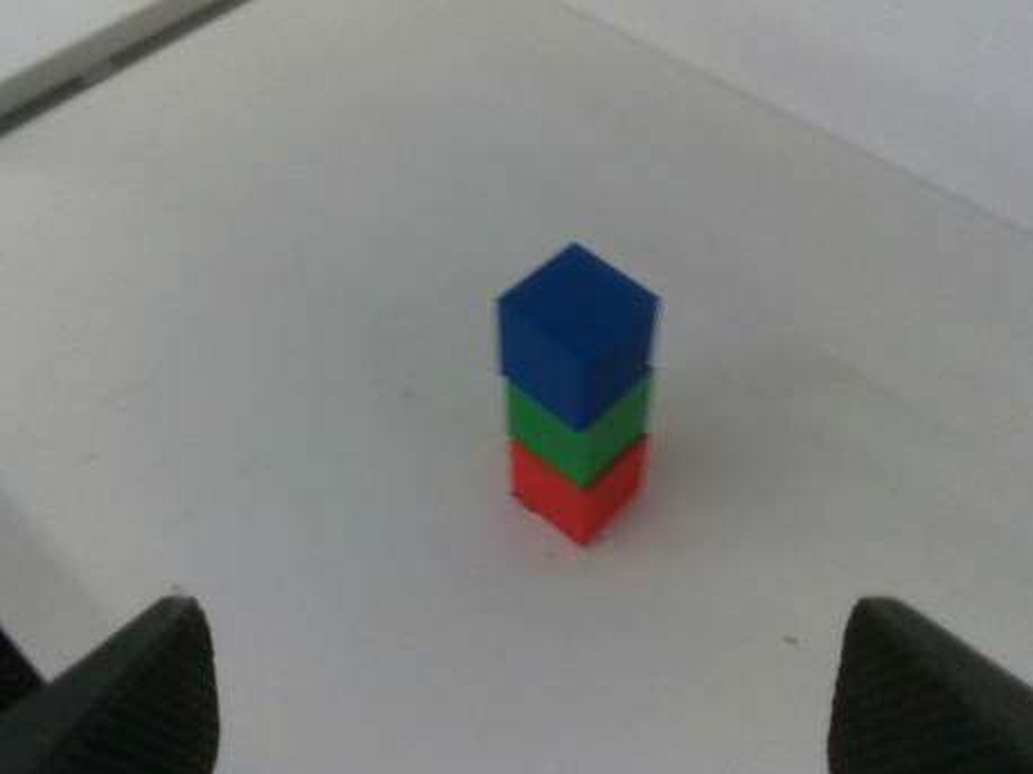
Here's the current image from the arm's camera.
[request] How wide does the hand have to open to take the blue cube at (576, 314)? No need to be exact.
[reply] 7 centimeters
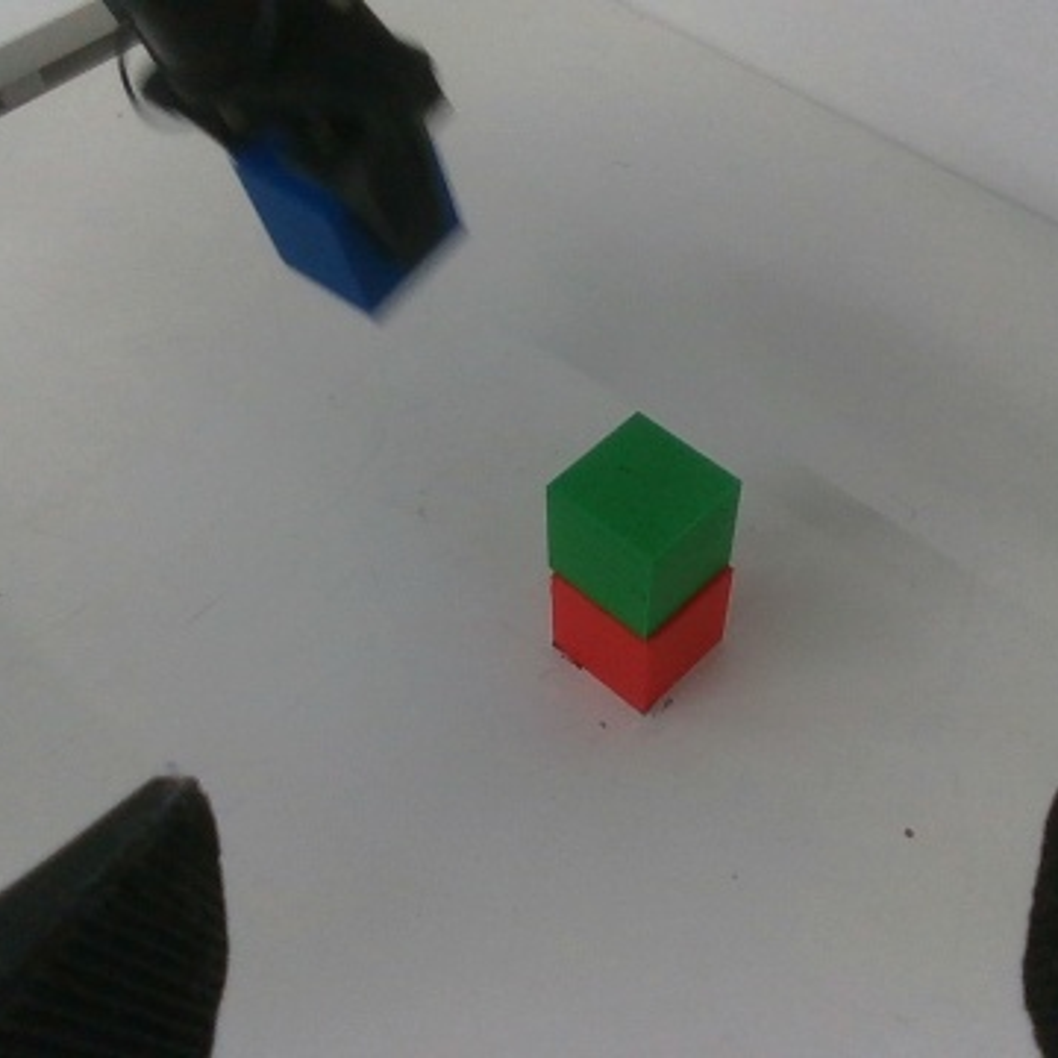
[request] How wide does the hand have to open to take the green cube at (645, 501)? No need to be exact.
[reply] 7 centimeters
